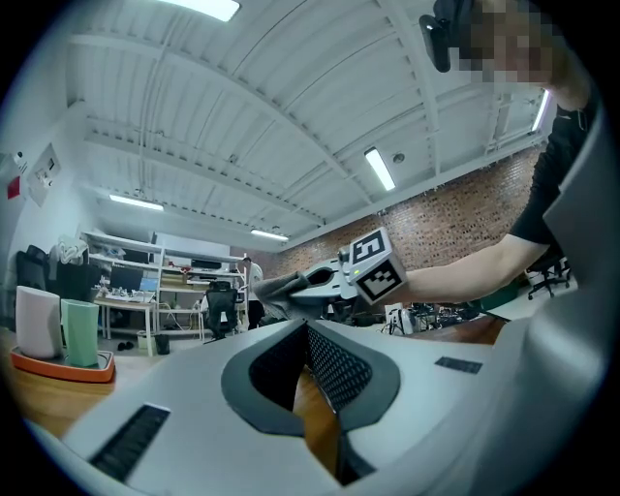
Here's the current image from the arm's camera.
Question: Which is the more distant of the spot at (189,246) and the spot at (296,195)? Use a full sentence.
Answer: Of the pair the spot at (189,246) and the spot at (296,195), the one farther out is the spot at (189,246).

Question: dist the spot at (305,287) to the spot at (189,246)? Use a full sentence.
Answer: Taking depth into account, the spot at (305,287) and the spot at (189,246) are 4.96 meters apart.

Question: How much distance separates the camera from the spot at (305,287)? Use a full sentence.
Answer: From where the picture was taken, the spot at (305,287) is about 0.25 meters away.

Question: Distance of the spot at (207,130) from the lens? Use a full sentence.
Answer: Measured from the camera, the spot at (207,130) is 1.42 meters away.

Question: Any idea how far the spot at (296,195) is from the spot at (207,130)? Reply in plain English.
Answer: Straight-line distance, the spot at (296,195) to the spot at (207,130): 2.11 meters.

